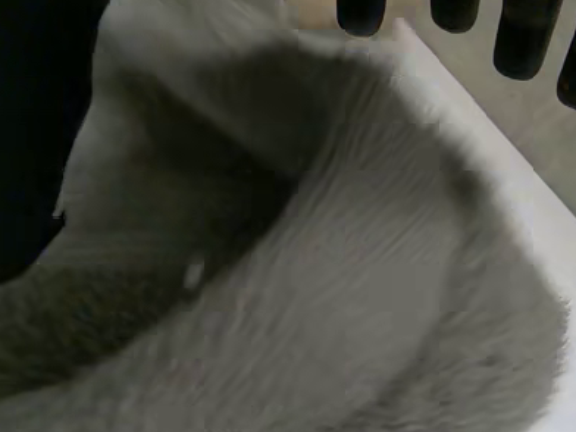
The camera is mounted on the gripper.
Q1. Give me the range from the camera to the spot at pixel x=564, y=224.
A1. 58.8 centimetres

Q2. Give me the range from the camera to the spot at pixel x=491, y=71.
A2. 68.5 centimetres

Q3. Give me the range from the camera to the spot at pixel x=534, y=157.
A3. 66.0 centimetres

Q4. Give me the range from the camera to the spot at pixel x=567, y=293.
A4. 45.5 centimetres

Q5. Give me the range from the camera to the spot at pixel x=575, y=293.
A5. 46.4 centimetres

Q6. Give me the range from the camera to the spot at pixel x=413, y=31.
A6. 73.8 centimetres

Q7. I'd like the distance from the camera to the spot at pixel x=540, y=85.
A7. 64.9 centimetres

